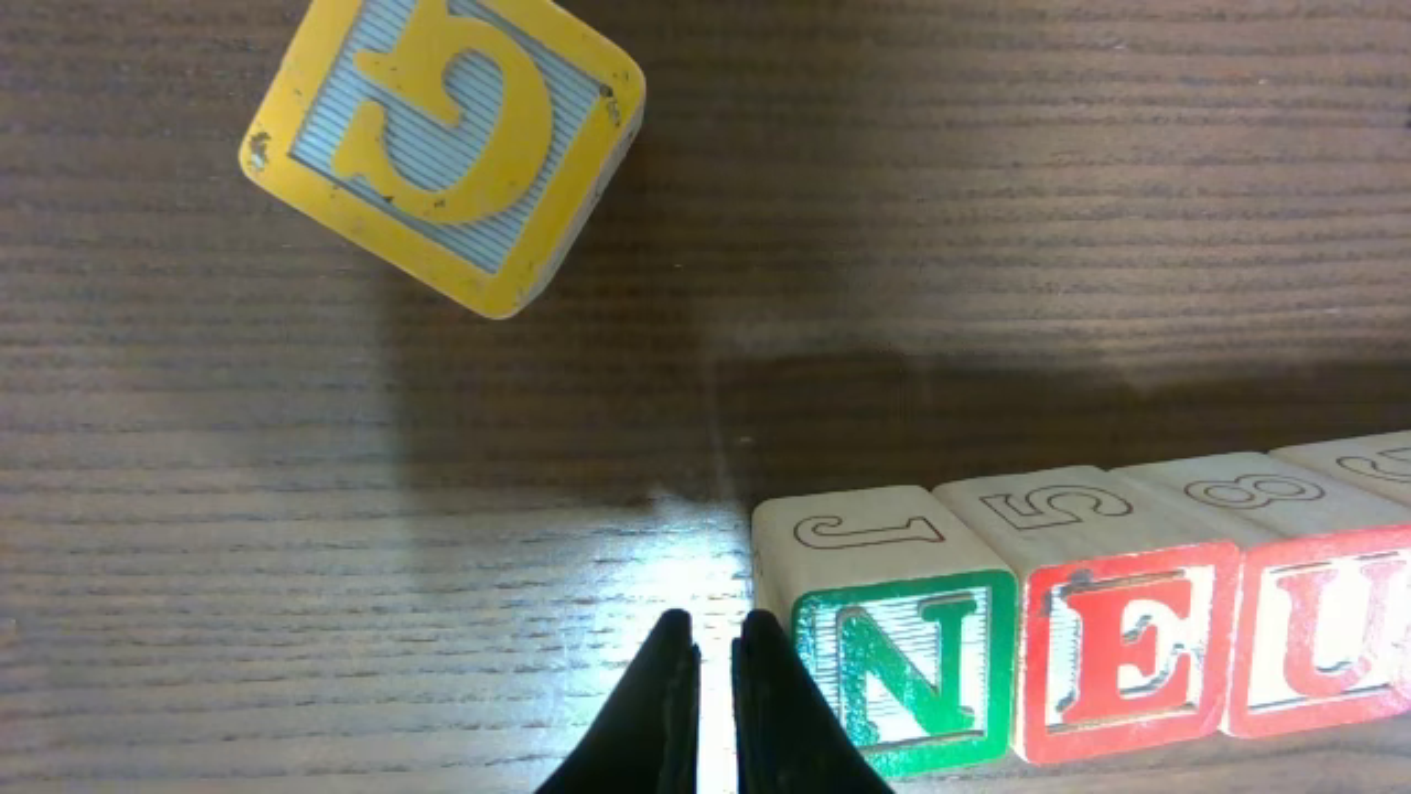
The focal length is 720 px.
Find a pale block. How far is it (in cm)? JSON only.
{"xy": [1129, 572], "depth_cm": 8.9}
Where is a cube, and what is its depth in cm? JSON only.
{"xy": [1326, 585], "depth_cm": 9.3}
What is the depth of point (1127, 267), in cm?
11.3
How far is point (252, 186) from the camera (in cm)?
9.6
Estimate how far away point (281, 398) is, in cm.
10.3
